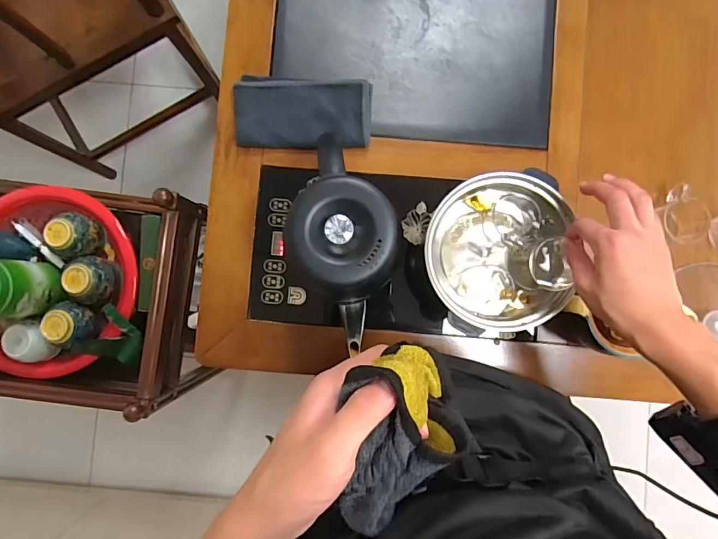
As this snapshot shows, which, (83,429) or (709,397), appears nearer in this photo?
(709,397)

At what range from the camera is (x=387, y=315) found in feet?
3.64

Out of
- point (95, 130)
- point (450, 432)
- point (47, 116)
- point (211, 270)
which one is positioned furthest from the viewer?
point (95, 130)

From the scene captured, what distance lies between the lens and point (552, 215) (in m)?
0.47

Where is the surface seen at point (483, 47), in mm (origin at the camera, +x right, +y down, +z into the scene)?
(163, -292, 574)

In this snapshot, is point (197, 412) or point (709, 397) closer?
point (709, 397)

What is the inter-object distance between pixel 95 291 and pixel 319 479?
0.56m

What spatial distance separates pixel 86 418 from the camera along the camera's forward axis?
119.9cm

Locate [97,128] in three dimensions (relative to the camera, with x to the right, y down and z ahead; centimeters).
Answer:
(-74.6, -40.3, 124.6)

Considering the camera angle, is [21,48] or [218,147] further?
[21,48]

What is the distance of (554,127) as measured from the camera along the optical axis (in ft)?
1.84

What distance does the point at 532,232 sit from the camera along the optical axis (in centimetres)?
48.6

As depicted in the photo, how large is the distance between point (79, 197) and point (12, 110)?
0.40m

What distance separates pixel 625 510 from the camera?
0.24 m

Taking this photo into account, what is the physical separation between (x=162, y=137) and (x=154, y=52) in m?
0.26

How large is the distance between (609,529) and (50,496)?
133.2cm

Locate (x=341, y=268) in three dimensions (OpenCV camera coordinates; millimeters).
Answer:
(-16, -1, 397)

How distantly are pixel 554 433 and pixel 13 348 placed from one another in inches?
28.31

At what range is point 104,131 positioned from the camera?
1255mm

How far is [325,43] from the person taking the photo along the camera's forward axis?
586 mm

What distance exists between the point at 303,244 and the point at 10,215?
1.917ft

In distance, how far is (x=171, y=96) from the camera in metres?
1.32

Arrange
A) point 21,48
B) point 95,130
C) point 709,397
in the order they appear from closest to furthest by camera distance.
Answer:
point 709,397 → point 21,48 → point 95,130
